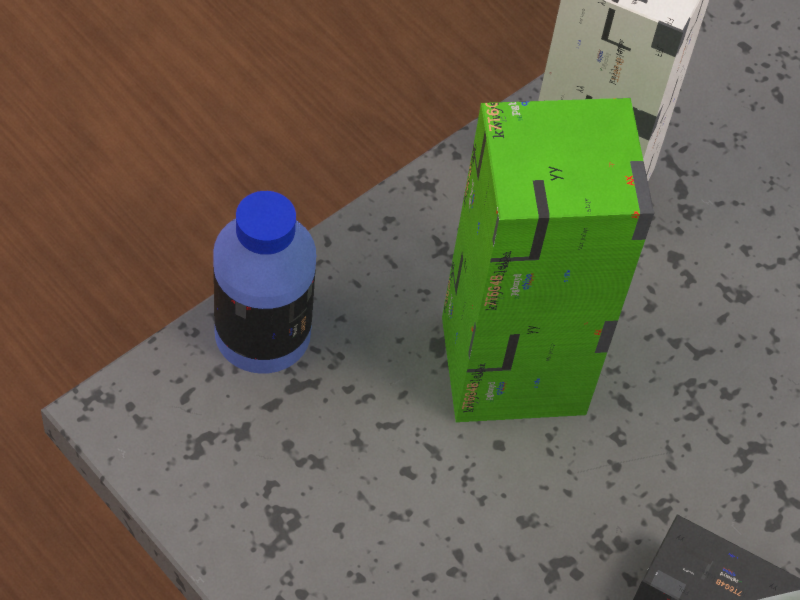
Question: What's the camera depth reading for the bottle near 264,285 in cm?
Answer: Approximately 96.4 cm.

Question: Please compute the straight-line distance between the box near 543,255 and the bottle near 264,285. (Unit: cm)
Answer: I get 15.5 cm.

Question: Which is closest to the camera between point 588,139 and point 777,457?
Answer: Point 588,139 is closer.

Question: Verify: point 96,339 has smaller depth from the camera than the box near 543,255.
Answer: Nope

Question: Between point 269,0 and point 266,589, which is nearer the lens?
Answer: Point 266,589.

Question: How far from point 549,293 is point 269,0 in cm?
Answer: Just about 117.7 cm.

